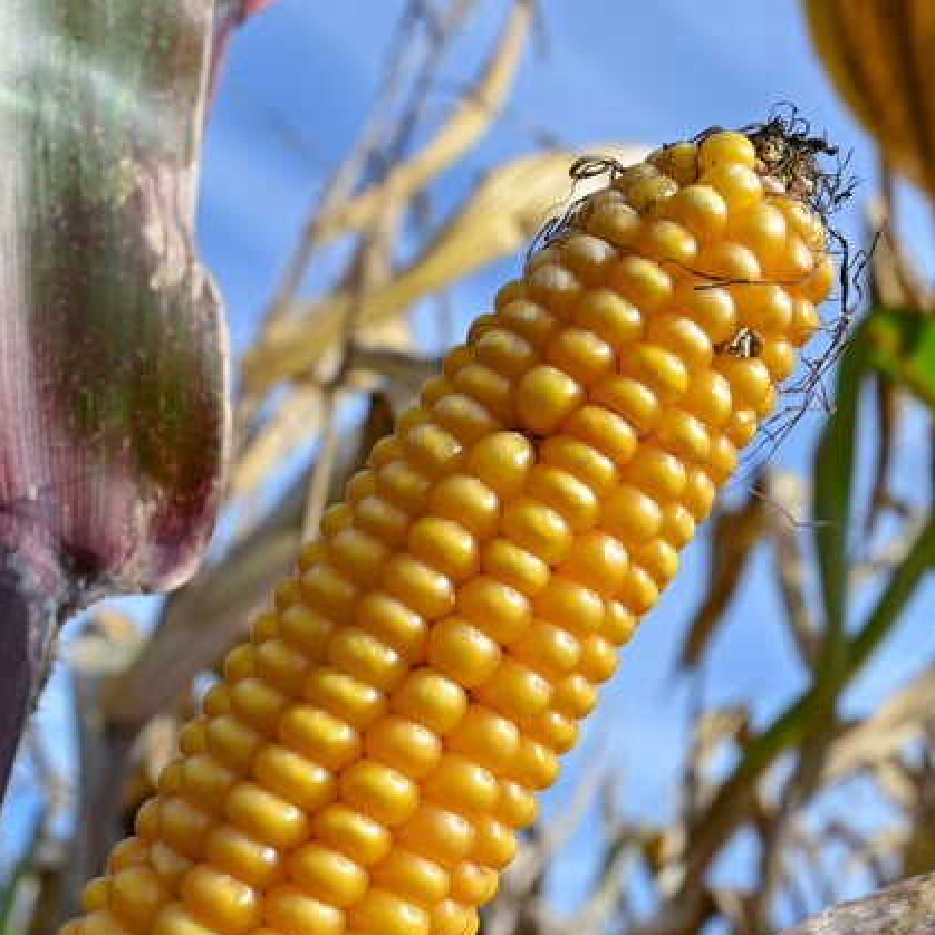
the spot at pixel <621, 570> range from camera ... 311mm
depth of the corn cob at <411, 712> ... 308mm
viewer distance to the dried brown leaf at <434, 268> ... 634mm
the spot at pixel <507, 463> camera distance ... 309mm
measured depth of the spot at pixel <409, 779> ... 309mm
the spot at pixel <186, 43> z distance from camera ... 348mm
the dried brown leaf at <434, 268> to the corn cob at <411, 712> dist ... 344mm
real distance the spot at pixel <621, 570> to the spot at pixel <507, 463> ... 19mm
